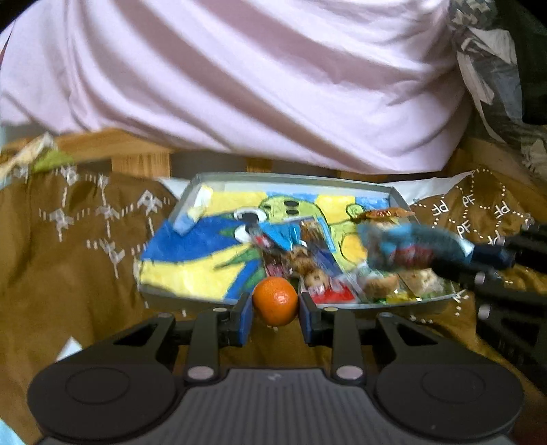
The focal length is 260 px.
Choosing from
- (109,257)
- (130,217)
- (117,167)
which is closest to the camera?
(109,257)

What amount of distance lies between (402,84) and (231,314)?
55.9cm

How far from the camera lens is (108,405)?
3.8cm

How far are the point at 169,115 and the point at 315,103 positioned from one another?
25.2 centimetres

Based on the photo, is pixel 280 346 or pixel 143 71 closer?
pixel 280 346

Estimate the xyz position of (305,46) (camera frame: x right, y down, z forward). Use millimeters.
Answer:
(53, -340, 355)

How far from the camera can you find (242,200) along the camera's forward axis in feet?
1.344

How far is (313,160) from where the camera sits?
16.90 inches

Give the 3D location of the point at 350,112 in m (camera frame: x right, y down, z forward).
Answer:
(0.142, -0.238, 0.425)

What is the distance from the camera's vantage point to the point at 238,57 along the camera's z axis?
339 mm

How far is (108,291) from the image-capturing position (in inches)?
8.43

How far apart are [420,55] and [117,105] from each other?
2.128 ft

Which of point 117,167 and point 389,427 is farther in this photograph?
point 117,167

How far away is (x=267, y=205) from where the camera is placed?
1.316 ft

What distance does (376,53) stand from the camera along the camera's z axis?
0.381m

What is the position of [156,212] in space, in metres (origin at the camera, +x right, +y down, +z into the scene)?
(-0.167, -0.034, 0.326)

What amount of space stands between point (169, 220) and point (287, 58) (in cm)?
34.6

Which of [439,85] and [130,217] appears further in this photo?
[439,85]

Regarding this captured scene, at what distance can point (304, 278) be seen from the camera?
253mm

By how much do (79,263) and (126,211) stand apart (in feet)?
0.393

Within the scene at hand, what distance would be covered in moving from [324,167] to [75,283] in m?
0.420

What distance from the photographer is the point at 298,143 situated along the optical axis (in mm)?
411

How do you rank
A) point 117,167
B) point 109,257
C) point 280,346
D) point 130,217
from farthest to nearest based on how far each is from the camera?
point 117,167, point 130,217, point 109,257, point 280,346
